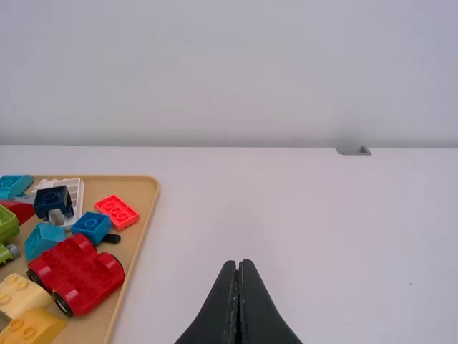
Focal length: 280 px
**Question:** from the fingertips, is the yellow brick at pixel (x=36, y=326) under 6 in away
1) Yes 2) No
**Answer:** 2)

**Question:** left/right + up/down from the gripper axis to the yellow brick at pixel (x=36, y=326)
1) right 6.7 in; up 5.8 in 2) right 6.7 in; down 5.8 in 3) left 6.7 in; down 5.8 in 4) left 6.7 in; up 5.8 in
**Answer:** 3)

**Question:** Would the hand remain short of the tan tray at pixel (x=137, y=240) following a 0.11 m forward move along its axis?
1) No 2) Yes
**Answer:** 2)

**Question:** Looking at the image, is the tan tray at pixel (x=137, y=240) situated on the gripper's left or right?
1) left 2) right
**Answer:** 1)

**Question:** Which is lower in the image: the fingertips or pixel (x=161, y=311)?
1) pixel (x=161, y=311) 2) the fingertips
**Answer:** 1)

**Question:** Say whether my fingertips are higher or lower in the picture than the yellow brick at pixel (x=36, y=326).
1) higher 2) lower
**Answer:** 1)

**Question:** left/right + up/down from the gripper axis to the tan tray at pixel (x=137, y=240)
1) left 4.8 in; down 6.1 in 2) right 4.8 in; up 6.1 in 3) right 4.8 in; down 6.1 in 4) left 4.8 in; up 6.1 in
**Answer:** 1)

